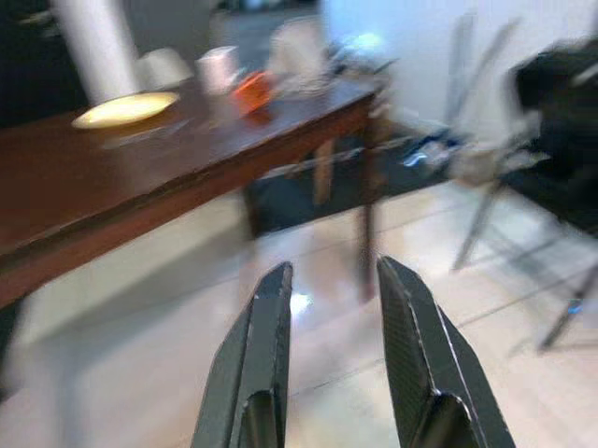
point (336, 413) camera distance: 873 millimeters
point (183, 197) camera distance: 567 millimeters
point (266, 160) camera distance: 676 millimeters
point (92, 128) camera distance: 797 millimeters
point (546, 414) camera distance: 843 millimeters
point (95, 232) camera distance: 492 millimeters
